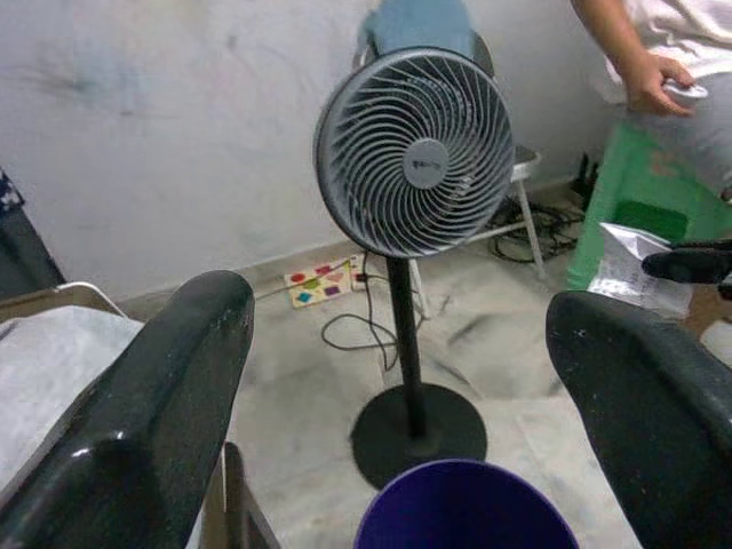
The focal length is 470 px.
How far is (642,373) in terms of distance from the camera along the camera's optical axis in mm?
71

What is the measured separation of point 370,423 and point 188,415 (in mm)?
1035

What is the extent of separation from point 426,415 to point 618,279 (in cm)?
73.3

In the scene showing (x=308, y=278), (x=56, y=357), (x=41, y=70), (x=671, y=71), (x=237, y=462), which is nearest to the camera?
(x=56, y=357)

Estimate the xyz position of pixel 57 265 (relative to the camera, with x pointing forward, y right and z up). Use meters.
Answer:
(1.306, -0.881, 0.013)

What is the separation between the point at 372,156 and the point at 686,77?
66.1 cm

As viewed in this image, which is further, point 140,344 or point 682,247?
point 682,247

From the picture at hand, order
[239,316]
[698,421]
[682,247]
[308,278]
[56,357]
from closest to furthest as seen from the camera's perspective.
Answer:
[698,421]
[239,316]
[56,357]
[682,247]
[308,278]

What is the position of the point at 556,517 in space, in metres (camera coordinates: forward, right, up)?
(0.587, 0.234, -0.312)

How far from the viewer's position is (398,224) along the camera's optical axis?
0.618 m

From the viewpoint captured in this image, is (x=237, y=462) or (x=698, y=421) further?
(x=237, y=462)

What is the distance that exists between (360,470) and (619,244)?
752 millimetres

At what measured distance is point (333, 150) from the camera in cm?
55.3

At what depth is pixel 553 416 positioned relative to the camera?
1055mm

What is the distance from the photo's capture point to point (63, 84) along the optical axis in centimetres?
113.6

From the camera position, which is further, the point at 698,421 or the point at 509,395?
the point at 509,395

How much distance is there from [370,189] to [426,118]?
0.111 m

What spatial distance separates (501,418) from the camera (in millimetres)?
1065

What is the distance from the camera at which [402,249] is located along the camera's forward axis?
626mm

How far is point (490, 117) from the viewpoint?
604 millimetres

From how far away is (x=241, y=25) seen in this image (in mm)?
1221

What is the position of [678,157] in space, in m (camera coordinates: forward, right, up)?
(0.889, 0.587, 0.216)

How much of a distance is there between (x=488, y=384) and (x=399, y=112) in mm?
789
